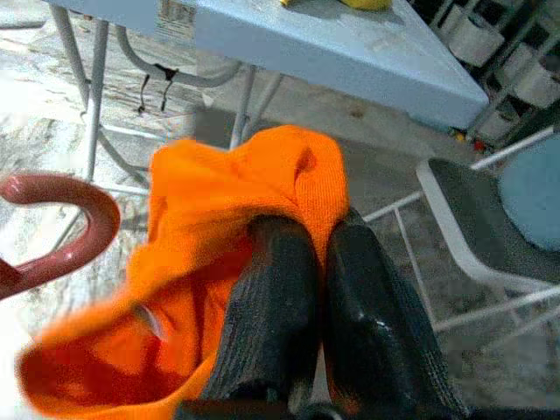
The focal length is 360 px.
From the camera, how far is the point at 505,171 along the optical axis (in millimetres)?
969

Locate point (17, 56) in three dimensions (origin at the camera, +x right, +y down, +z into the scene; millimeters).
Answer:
(-897, -513, 1214)

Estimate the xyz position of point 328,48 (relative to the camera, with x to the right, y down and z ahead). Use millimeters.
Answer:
(52, -168, 377)

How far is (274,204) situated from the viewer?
8.0 centimetres

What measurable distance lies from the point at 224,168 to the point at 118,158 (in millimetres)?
1092

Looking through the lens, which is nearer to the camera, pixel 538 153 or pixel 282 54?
pixel 282 54

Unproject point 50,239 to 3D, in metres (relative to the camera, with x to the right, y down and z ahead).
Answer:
(-0.554, 0.080, 0.855)

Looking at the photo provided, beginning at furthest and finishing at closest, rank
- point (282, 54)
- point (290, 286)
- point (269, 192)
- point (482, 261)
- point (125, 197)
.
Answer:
1. point (125, 197)
2. point (482, 261)
3. point (282, 54)
4. point (269, 192)
5. point (290, 286)

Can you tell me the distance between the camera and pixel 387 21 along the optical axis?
53.6 centimetres

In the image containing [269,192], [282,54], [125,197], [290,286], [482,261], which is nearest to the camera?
[290,286]

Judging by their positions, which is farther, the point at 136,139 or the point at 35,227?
the point at 136,139

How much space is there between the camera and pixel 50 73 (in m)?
1.217

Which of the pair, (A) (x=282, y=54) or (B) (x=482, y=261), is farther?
(B) (x=482, y=261)

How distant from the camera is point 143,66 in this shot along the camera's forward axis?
759mm

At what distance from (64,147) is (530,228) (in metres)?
1.279

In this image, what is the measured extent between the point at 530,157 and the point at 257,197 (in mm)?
1070

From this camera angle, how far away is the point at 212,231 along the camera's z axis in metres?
0.094

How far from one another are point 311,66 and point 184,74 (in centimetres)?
49.1

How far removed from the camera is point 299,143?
0.292 ft

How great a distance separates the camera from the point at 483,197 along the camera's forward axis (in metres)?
0.933

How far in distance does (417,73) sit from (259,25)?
0.679 feet

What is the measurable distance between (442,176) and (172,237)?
941mm

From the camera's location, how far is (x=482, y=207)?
0.897 meters
